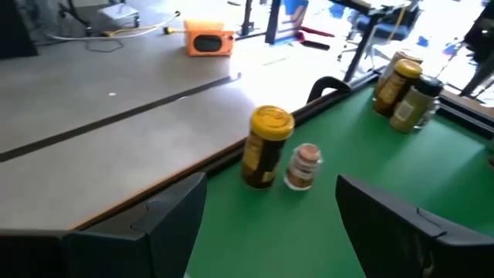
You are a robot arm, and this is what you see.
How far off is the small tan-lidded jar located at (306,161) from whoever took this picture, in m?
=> 0.314 metres
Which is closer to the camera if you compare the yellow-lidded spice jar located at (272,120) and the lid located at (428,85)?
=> the yellow-lidded spice jar
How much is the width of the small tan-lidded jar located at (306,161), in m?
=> 0.036 metres
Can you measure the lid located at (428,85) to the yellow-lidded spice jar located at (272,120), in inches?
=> 13.1 inches
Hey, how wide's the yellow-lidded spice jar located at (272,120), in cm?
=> 4.2 centimetres
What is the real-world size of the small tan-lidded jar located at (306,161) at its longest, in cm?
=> 6.6 centimetres
